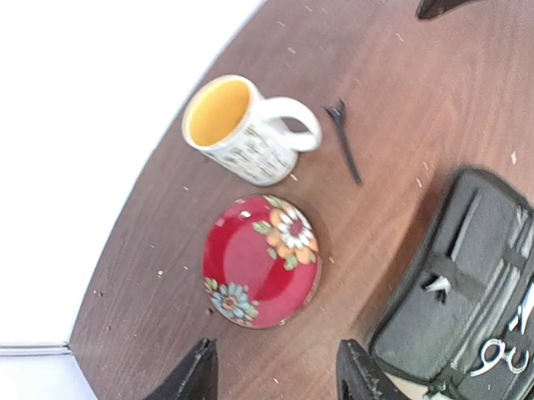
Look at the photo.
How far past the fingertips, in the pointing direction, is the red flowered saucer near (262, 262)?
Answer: 8.4in in the pointing direction.
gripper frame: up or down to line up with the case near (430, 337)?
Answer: You'd move down.
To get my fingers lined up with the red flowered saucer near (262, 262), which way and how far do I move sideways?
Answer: Best guess: 0.7in left.
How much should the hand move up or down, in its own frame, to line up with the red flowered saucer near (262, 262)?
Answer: It's 4.3in down.
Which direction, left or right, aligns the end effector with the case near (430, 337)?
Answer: Should be right.
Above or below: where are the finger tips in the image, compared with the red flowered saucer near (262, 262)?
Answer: The finger tips appear below the red flowered saucer near (262, 262) in the image.
